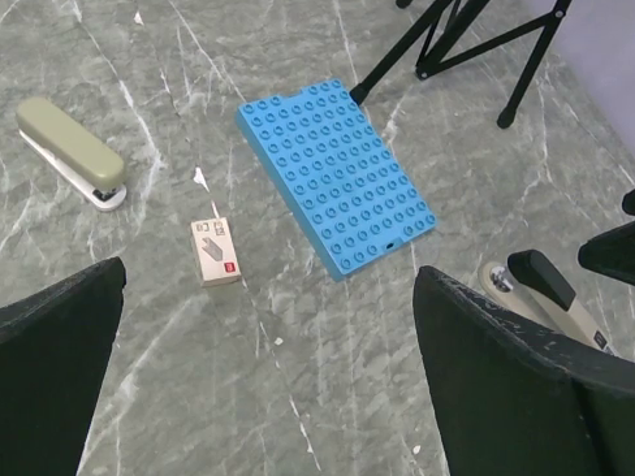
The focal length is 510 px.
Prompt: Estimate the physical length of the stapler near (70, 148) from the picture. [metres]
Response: 0.107 metres

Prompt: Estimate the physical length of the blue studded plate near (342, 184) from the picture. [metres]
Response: 0.183 metres

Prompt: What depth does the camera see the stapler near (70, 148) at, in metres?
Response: 0.386 metres

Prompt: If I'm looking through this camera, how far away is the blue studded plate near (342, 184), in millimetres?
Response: 487 millimetres

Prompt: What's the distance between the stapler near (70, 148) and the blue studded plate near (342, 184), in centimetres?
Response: 24.1 centimetres

